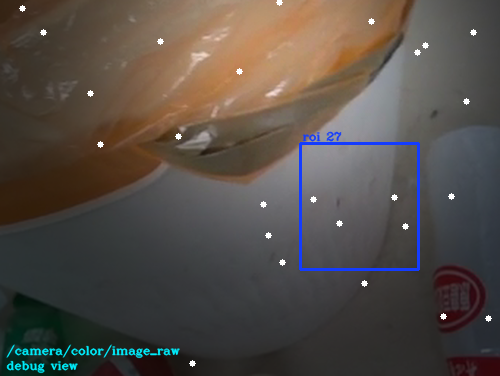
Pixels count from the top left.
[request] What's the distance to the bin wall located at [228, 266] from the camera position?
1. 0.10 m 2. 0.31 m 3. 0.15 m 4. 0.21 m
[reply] 4
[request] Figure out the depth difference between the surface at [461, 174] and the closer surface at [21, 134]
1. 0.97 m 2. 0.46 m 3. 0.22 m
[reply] 3
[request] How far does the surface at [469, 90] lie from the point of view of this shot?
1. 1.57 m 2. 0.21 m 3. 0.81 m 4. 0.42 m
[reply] 4
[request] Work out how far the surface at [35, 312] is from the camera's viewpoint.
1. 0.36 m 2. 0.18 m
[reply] 1
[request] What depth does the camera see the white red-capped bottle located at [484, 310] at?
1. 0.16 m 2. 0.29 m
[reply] 2
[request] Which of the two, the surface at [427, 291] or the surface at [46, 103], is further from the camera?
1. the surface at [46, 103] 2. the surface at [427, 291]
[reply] 2
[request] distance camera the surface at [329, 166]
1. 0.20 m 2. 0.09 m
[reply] 1
